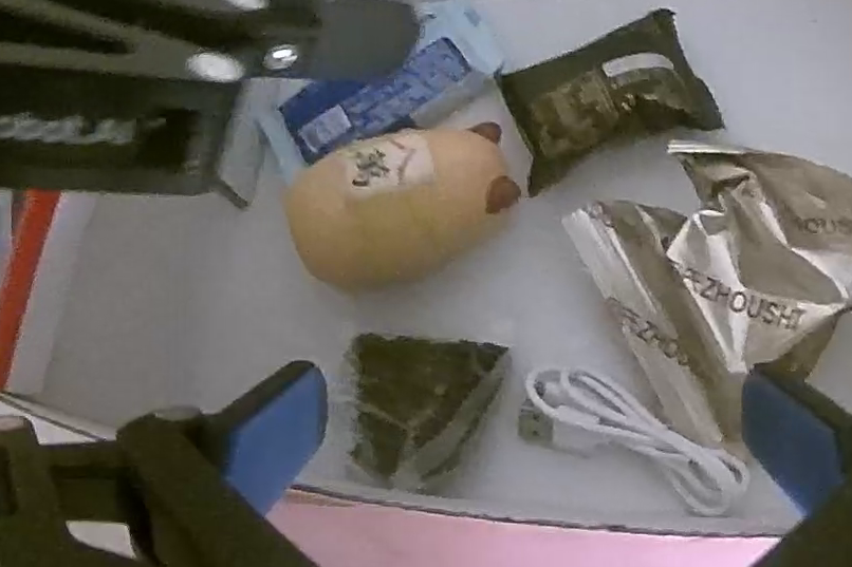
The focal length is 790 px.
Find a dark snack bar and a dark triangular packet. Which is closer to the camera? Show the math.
Dark snack bar: pixel (607, 105), depth: about 26.1 cm
Dark triangular packet: pixel (423, 397), depth: about 22.9 cm
Depths: 22.9 < 26.1
Answer: dark triangular packet
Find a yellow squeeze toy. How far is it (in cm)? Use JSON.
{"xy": [388, 213], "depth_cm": 24.0}
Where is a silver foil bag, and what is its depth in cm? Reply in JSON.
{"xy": [766, 273], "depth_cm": 21.5}
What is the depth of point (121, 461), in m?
0.08
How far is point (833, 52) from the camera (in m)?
0.28
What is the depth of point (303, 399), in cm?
11.7
